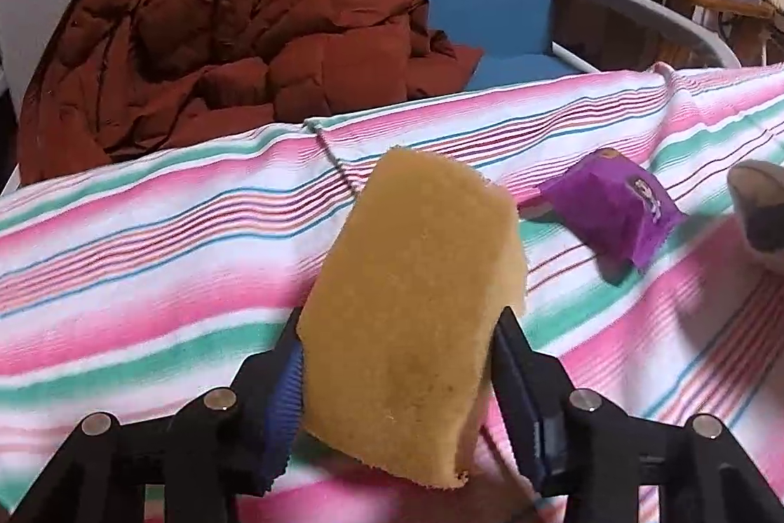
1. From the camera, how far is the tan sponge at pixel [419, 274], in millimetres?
Approximately 98 mm.
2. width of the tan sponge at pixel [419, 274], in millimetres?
Approximately 44 mm.
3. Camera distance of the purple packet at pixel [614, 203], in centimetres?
Approximately 16.5 cm.
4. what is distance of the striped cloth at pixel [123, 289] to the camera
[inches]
Approximately 6.2 in.
